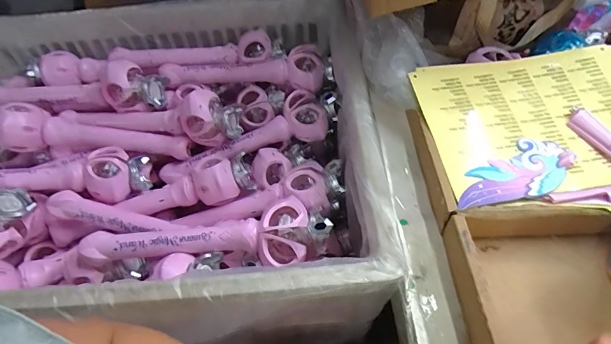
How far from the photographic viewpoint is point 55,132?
68.4 centimetres

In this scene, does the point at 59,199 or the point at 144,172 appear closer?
the point at 59,199

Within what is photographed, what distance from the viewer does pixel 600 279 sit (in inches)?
16.67

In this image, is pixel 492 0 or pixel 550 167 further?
pixel 492 0

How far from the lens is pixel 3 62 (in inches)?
31.74

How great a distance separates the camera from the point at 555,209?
16.86 inches

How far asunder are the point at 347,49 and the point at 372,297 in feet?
1.39

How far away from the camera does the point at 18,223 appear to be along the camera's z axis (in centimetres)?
59.8

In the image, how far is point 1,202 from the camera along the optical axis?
22.58 inches

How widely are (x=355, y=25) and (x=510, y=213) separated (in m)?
0.38

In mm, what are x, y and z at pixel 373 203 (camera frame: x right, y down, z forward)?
(82, 38, 462)

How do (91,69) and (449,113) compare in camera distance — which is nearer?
(449,113)

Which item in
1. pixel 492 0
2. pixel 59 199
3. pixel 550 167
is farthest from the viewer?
pixel 59 199

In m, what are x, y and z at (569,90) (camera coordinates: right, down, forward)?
(0.365, -0.113, 0.533)

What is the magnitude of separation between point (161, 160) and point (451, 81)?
53.2 cm

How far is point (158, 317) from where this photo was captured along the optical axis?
0.42m

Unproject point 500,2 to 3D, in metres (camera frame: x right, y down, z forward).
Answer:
(0.280, -0.242, 0.552)

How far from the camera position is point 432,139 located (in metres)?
0.49

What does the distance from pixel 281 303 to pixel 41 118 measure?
55.4 cm

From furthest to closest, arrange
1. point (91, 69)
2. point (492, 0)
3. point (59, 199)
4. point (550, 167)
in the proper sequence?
point (91, 69) → point (59, 199) → point (492, 0) → point (550, 167)

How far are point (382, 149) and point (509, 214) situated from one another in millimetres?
182

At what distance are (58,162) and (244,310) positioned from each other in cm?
47.8

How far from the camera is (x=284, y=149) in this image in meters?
0.76
